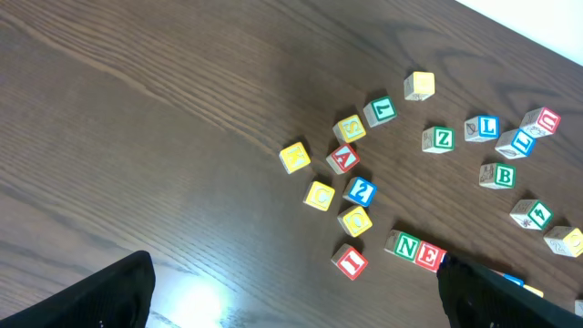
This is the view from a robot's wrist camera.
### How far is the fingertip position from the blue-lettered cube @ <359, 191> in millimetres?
That's about 296 millimeters.

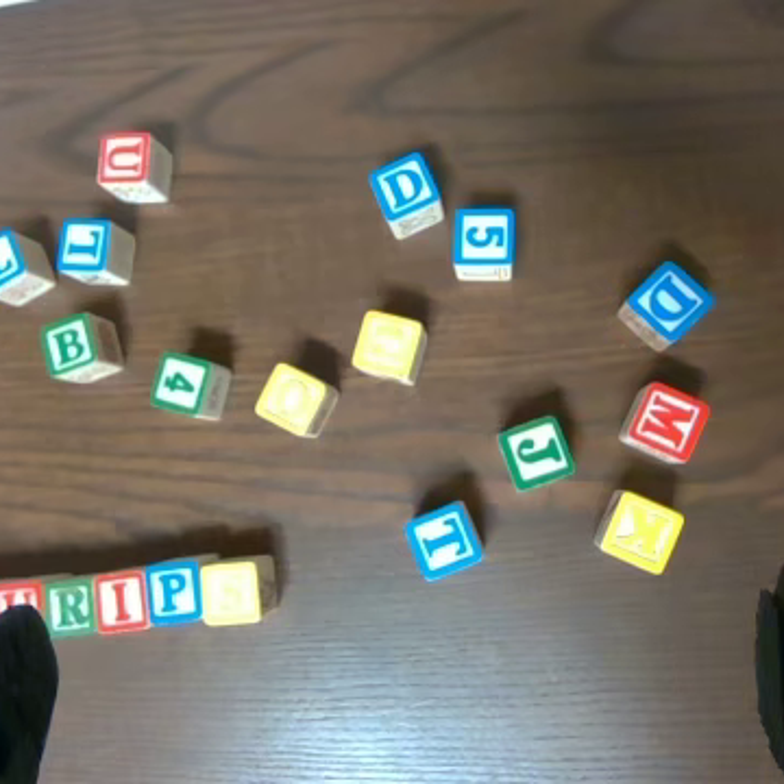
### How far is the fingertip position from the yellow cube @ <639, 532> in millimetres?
That's about 268 millimeters.

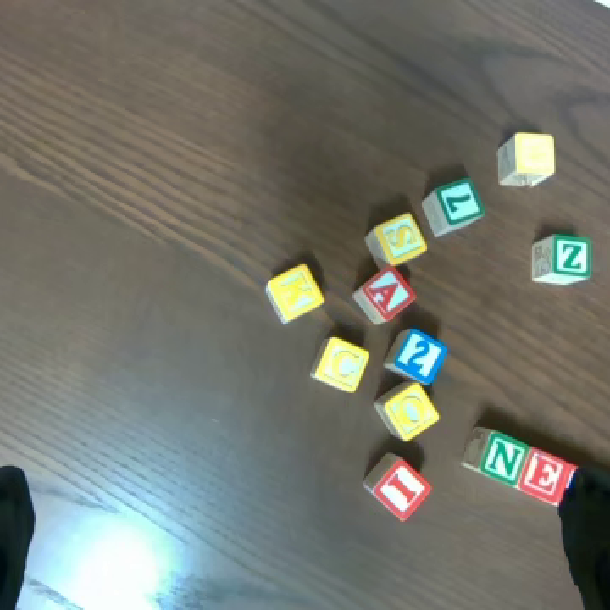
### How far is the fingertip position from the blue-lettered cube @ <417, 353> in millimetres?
That's about 297 millimeters.

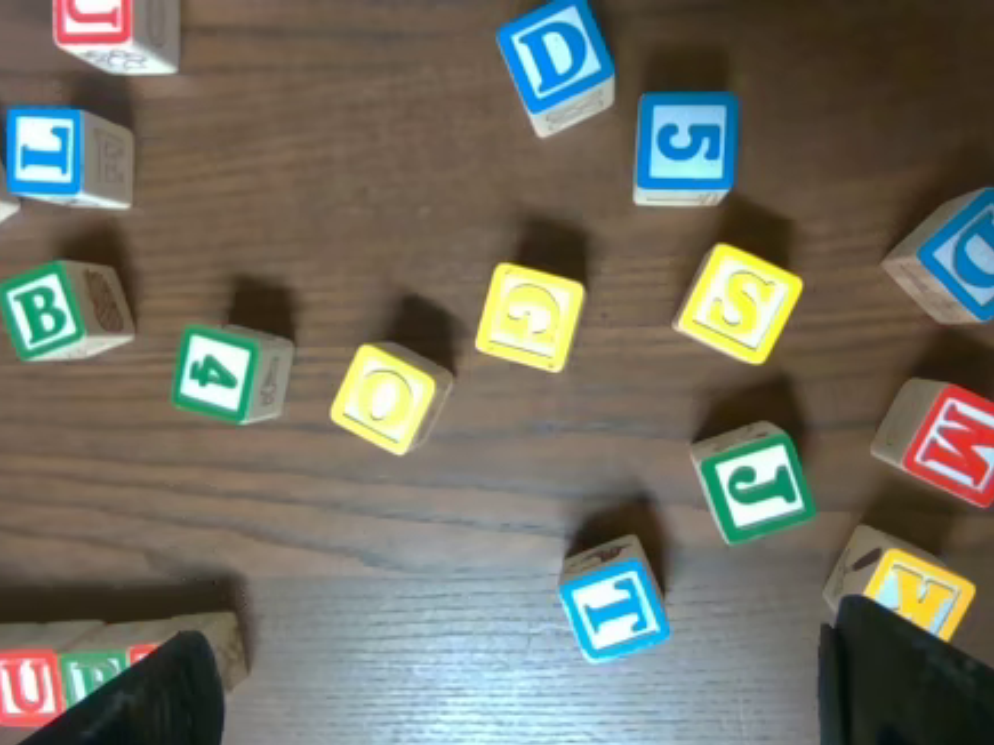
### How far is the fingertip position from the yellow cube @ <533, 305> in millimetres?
That's about 163 millimeters.

